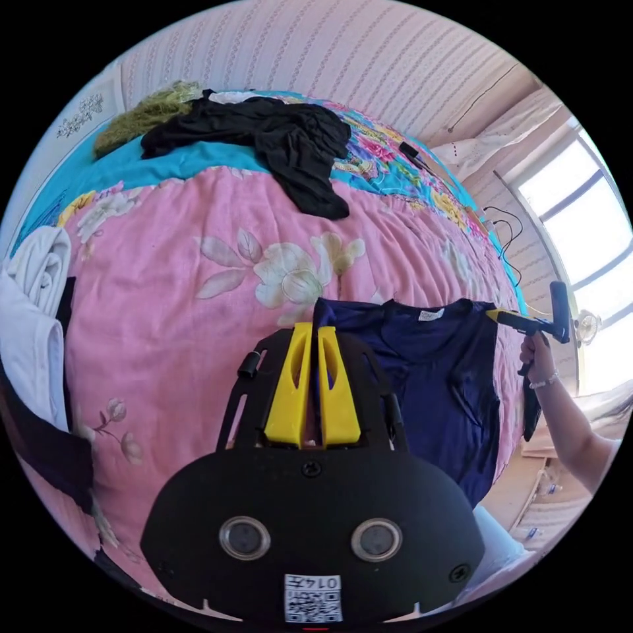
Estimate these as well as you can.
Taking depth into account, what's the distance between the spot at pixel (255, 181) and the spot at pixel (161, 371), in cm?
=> 30.7 cm
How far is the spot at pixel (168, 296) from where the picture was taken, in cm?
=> 15.7 cm
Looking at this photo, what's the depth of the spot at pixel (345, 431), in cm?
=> 6.2 cm
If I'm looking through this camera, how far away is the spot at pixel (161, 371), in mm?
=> 140 mm
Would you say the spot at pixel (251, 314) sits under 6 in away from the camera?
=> no
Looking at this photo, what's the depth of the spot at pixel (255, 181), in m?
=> 0.248 m
